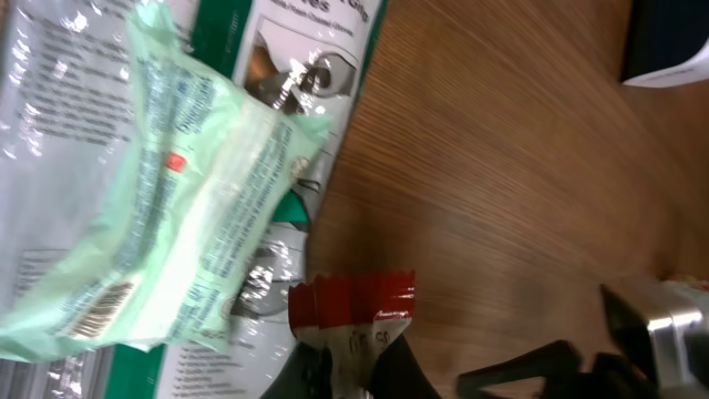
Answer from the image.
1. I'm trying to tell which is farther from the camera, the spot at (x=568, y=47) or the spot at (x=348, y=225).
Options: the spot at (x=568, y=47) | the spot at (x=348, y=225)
the spot at (x=568, y=47)
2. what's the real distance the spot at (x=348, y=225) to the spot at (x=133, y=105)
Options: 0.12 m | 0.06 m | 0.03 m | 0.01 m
0.12 m
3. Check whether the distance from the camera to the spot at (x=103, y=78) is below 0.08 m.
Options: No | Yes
No
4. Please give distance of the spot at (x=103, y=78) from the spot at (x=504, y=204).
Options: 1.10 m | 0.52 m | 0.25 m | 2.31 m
0.25 m
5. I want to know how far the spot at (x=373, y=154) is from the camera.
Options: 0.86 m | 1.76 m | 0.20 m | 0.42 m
0.20 m
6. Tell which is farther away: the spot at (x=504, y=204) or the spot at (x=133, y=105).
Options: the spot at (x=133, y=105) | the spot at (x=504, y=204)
the spot at (x=504, y=204)
